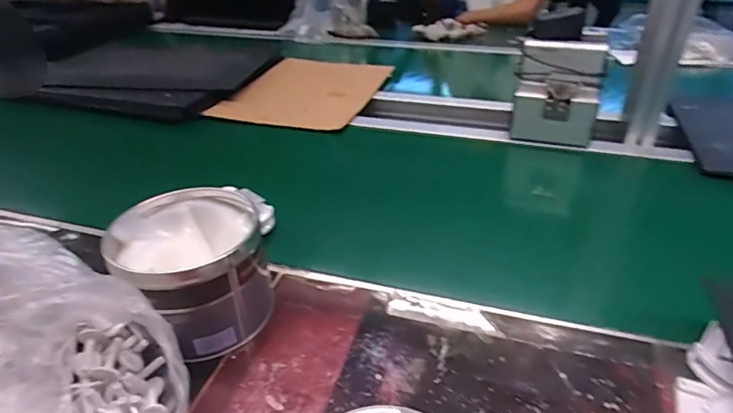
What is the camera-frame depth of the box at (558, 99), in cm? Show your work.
Edges: (564, 41), (552, 144)
True size across the view ≈ 16.4 cm
Apparent size = √((564 - 552)² + (144 - 41)²) = 104 px
Focal length ≈ 480 px
Distance = focal length × true size / apparent size = 480 × 16.4 / 104 = 75.7 cm
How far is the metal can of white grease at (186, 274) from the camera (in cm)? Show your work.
Edges: (189, 188), (190, 362)
True size across the view ≈ 16.2 cm
Apparent size = √((190 - 189)² + (362 - 188)²) = 174 px
Distance = focal length × true size / apparent size = 480 × 16.2 / 174 = 44.7 cm
